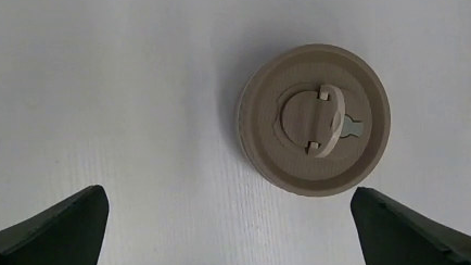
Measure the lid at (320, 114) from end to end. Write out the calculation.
Physical size ≈ 11.4 cm
Edge pixels: (261, 174), (368, 67)
Apparent size = √((368 − 261)² + (174 − 67)²) = 151 px
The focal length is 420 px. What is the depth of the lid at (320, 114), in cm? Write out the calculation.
Depth = focal length × physical size / apparent size = 420 × 11.4 / 151 = 31.7 cm
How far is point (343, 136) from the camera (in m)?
0.322
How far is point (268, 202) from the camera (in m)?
0.377
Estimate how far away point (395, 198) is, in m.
0.396
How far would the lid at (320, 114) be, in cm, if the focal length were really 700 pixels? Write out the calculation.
Depth = focal length × physical size / apparent size = 700 × 11.4 / 151 = 52.8 cm
